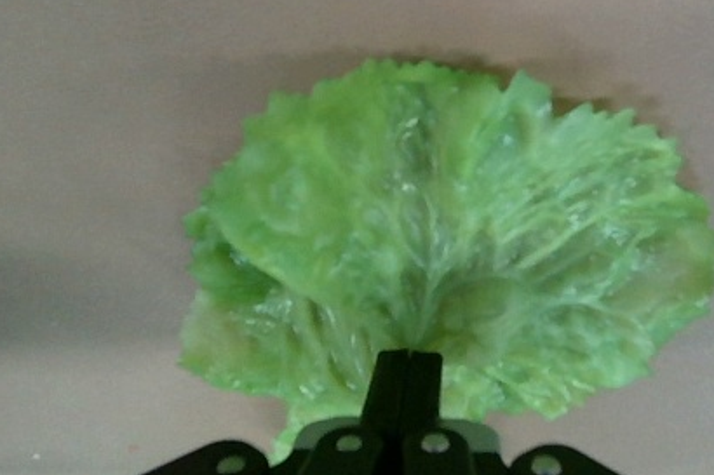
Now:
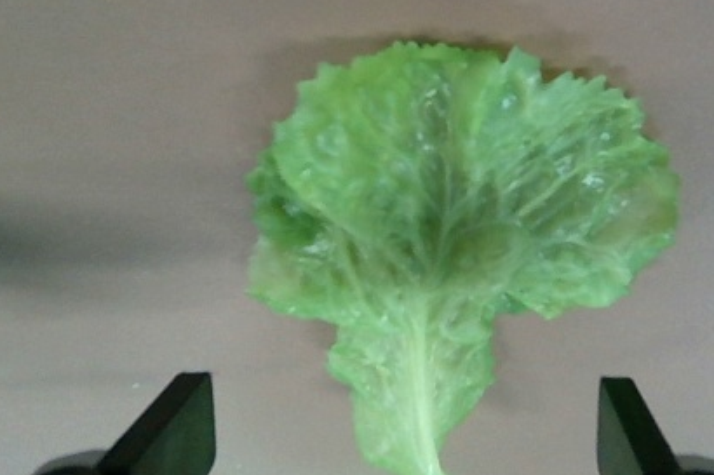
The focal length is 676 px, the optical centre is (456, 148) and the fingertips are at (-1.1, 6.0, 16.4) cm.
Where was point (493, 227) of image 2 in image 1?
[488, 281]
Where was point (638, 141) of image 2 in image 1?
[671, 190]
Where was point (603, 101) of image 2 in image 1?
[630, 140]
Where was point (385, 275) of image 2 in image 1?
[356, 341]
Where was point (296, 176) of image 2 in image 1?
[244, 239]
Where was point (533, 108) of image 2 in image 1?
[541, 147]
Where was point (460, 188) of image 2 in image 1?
[449, 236]
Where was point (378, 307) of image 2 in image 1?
[346, 380]
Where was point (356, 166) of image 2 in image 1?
[319, 219]
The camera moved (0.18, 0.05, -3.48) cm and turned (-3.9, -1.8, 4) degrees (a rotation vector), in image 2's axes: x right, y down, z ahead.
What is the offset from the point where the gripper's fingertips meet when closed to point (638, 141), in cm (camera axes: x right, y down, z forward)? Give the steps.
Match in image 1: (671, 190)
Lens distortion: small
Without the rotation = (671, 190) rotated by (3.9, 1.8, -4) degrees = (695, 128)
Shift in x = 695 - 638 = 57 px
Pixels from centre = 695 - 456 = 239 px
Depth = (focal length × move right - pixels from centre × move ahead) / shift = (676 × 0.18 - 239 × (-3.48)) / 57 = (121.68 - (-831.72)) / 57 = 953.4 / 57 = 16.7 cm
Right of the camera = (x - centre x) × depth / focal length = (638 - 456) × 16.7 / 676 = 4.5 cm
Down from the camera = (y - centre y) × depth / focal length = (141 - 148) × 16.7 / 676 = -0.2 cm
From the fingertips = (right, down, depth) - fingertips = (4.5, -0.2, 16.7) - (-1.1, 6.0, 16.4) = (5.6, -6.2, 0.3) cm
Is that point where the fingertips would close? no
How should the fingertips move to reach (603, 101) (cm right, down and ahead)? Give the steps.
Match in image 1: (630, 140)
Lens distortion: small
Without the rotation = (630, 140) rotated by (3.9, 1.8, -4) degrees = (651, 81)
Shift in x = 651 - 603 = 48 px
Pixels from centre = 651 - 456 = 195 px
Depth = (focal length × move right - pixels from centre × move ahead) / shift = (676 × 0.18 - 195 × (-3.48)) / 48 = (121.68 - (-678.6)) / 48 = 800.28 / 48 = 16.7 cm
Right of the camera = (x - centre x) × depth / focal length = (603 - 456) × 16.7 / 676 = 3.6 cm
Down from the camera = (y - centre y) × depth / focal length = (101 - 148) × 16.7 / 676 = -1.2 cm
From the fingertips = (right, down, depth) - fingertips = (3.6, -1.2, 16.7) - (-1.1, 6.0, 16.4) = (4.7, -7.2, 0.3) cm
Is that point where the fingertips would close? no
